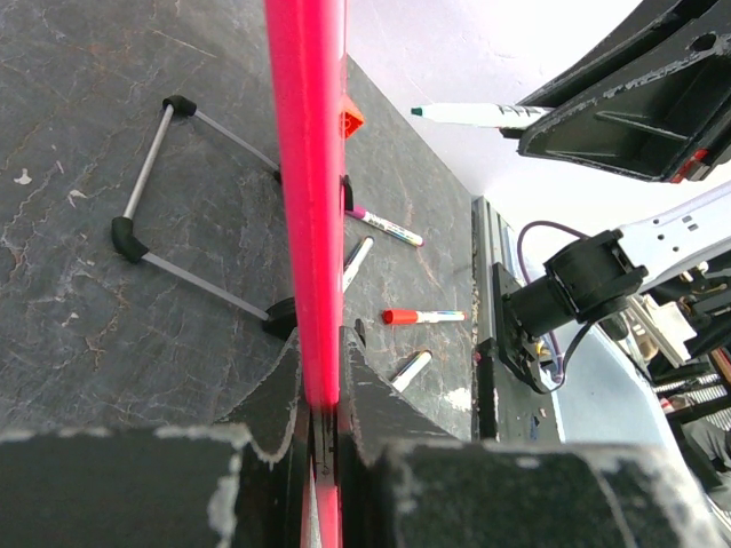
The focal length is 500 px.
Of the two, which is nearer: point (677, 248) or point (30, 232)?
point (30, 232)

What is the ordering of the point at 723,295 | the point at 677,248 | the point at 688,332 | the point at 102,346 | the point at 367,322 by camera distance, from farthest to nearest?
1. the point at 688,332
2. the point at 723,295
3. the point at 677,248
4. the point at 367,322
5. the point at 102,346

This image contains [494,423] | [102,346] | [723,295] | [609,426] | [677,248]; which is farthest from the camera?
[723,295]

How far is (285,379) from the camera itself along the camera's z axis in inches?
3.95

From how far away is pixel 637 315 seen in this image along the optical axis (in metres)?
1.46

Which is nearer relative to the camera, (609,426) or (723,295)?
(609,426)

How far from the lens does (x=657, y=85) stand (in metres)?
0.23

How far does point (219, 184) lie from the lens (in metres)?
0.34

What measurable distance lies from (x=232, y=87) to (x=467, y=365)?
1.091 ft

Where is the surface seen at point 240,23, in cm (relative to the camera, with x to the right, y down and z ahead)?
(-13.0, -26.0, 50.4)

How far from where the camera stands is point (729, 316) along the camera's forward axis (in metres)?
1.50

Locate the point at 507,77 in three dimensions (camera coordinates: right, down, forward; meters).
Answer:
(0.213, -0.298, 0.765)

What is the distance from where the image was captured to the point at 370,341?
378 millimetres

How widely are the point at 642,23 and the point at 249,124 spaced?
28.5 centimetres

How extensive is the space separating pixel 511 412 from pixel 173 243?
1.182 feet

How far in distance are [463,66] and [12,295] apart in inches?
28.25

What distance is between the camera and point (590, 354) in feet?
2.76

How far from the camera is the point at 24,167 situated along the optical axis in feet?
0.76

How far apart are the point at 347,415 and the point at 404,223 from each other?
47.4 cm

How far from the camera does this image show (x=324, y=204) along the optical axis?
0.198 feet

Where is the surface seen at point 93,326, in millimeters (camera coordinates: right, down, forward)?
(-124, 24, 216)

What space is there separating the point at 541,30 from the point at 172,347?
707mm

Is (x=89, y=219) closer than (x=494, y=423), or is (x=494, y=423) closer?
(x=89, y=219)
